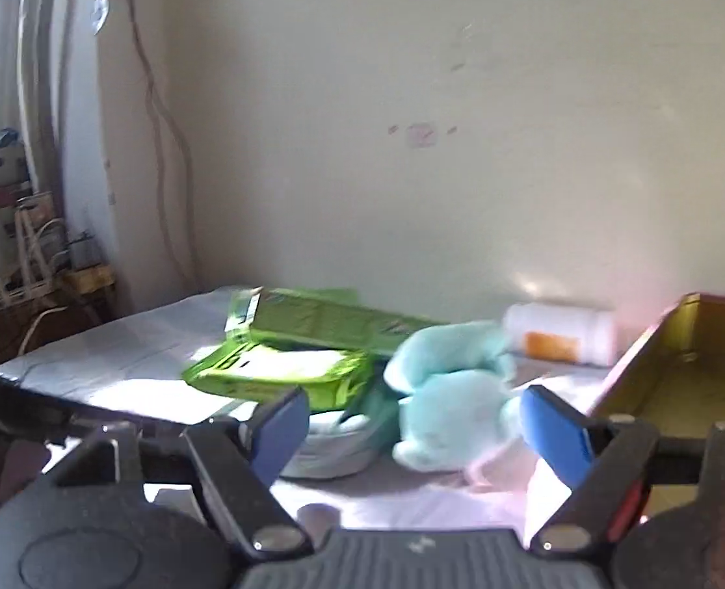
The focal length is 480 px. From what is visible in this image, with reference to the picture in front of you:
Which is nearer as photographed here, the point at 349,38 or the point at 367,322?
the point at 367,322

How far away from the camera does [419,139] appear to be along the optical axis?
19.17 inches

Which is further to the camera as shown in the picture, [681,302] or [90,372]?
[90,372]

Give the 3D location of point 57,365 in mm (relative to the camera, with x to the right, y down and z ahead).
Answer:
(-406, 94, 541)

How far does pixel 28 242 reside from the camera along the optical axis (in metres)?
0.800

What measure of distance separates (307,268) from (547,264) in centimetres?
34.6

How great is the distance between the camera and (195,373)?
14.10 inches

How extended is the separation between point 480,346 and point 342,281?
1.115ft

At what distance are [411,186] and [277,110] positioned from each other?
23.7 centimetres

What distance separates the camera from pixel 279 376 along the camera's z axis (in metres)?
0.345

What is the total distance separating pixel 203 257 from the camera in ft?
2.794

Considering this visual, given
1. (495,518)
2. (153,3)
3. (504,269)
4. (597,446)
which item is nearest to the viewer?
(597,446)

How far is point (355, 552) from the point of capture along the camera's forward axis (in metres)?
0.055

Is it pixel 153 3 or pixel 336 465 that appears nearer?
pixel 336 465

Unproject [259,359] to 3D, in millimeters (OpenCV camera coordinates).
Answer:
(-81, 51, 369)

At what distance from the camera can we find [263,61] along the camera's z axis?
60.5cm

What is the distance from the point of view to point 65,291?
767mm

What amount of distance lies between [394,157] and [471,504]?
14.77 inches

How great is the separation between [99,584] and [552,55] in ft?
1.475

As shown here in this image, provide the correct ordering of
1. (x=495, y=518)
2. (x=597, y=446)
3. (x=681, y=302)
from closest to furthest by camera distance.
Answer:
(x=597, y=446), (x=495, y=518), (x=681, y=302)

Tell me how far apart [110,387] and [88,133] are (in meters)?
0.545

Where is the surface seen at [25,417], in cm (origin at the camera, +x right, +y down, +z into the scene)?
(-15.3, 5.5, 17.2)

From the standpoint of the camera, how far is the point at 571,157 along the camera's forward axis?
38.8cm
